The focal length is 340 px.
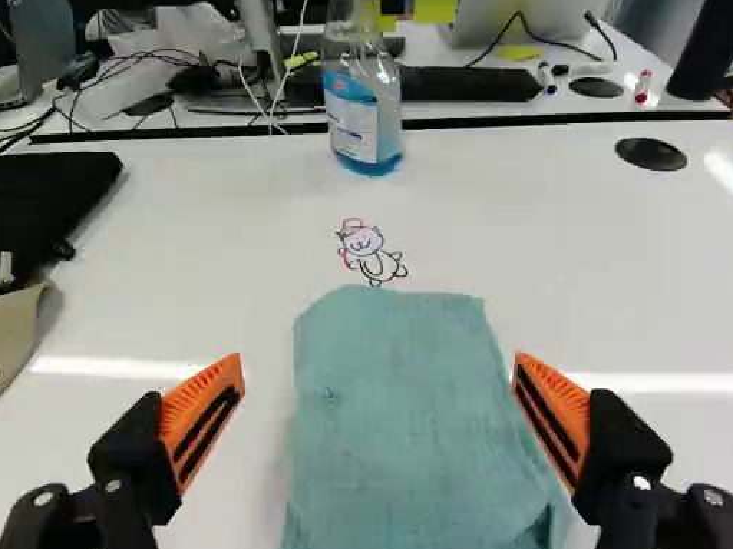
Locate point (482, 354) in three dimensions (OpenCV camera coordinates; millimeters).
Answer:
(92, 64, 268)

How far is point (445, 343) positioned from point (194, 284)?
263mm

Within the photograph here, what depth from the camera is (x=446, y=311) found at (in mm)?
294

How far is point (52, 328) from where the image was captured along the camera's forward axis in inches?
13.03

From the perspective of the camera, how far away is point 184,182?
0.495m

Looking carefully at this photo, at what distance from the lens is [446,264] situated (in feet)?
1.179

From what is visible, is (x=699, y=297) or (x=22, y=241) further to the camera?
(x=22, y=241)

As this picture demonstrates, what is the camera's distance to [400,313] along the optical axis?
0.281 meters

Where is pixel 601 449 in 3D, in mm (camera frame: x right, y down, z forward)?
(76, 57, 107)

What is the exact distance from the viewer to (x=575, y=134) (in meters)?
0.527

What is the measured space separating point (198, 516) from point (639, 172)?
0.604 m

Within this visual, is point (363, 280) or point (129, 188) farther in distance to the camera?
point (129, 188)

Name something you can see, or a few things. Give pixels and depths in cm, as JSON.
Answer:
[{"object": "white table", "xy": [202, 245], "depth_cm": 40.2}, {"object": "bottle", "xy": [363, 95], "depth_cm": 40.4}, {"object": "green towel", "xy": [395, 432], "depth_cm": 21.7}, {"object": "black case", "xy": [2, 221], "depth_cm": 38.0}, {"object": "little drawing", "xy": [372, 254], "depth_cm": 37.6}]

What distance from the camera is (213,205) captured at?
455mm

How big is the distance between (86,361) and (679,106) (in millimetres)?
896

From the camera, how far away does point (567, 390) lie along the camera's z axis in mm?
137

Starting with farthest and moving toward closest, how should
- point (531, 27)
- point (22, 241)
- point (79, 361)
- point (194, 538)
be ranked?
1. point (531, 27)
2. point (22, 241)
3. point (79, 361)
4. point (194, 538)

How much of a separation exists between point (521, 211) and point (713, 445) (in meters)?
0.276
